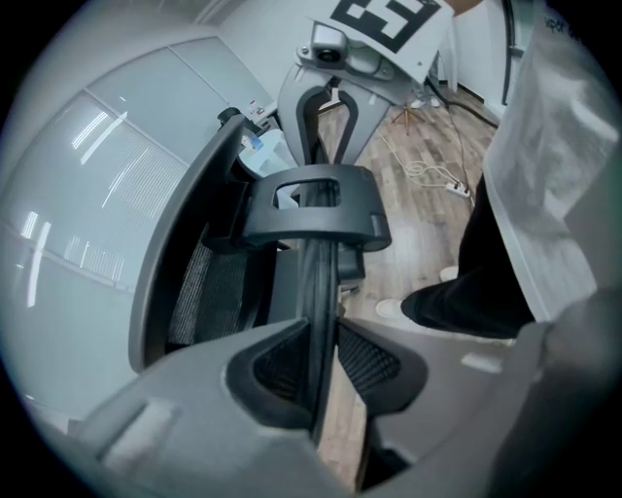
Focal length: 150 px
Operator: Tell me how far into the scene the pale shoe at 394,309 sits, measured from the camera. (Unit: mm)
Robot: Approx. 914 mm.
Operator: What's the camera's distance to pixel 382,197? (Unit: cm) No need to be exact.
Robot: Approx. 125 cm.
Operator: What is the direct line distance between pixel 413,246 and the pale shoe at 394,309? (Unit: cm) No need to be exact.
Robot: Approx. 49 cm.
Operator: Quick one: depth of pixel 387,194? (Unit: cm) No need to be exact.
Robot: Approx. 124 cm.
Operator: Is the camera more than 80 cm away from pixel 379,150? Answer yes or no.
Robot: Yes.
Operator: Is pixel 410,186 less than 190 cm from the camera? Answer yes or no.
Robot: Yes.
